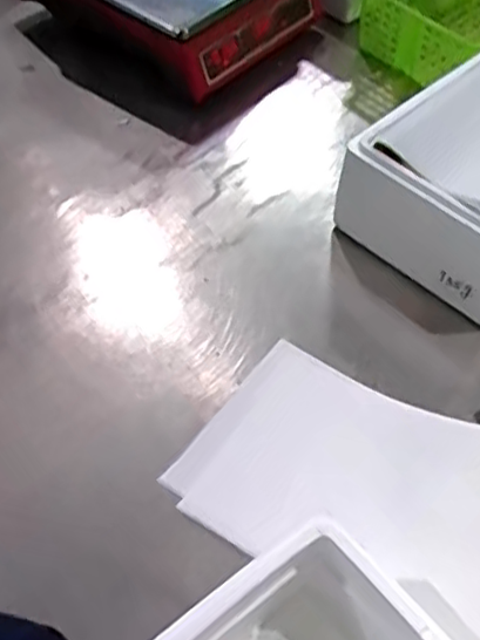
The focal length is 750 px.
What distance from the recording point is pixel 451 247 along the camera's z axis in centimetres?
77.2

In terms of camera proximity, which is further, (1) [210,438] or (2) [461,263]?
(2) [461,263]

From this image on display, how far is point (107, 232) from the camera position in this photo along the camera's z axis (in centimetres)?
89.2

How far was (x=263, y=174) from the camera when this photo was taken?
3.156 feet

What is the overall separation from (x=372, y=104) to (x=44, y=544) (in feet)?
2.43

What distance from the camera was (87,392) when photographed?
29.47 inches

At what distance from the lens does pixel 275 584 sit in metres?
0.52

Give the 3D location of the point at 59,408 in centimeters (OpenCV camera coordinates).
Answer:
(-17.4, 8.6, 73.3)

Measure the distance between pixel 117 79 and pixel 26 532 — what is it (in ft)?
2.50

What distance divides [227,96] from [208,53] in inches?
2.61

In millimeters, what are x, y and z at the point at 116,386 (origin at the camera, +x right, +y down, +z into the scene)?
(-123, 67, 759)

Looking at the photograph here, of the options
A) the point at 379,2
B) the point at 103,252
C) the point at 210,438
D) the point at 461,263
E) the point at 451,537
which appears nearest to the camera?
the point at 451,537

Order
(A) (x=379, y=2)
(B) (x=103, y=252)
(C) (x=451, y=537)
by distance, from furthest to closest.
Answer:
(A) (x=379, y=2)
(B) (x=103, y=252)
(C) (x=451, y=537)

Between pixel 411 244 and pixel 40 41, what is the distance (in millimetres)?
690

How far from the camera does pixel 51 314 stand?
80.4 centimetres

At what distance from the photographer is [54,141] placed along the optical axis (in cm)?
98.9

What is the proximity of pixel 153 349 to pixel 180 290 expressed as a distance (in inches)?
3.26

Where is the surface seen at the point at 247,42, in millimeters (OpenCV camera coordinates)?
(11, -385, 1059)

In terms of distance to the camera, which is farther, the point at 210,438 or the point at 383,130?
the point at 383,130

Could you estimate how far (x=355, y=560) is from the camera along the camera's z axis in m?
0.51

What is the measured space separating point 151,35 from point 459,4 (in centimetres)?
53.6

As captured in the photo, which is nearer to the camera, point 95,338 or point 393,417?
point 393,417

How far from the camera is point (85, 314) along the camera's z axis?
80.5cm
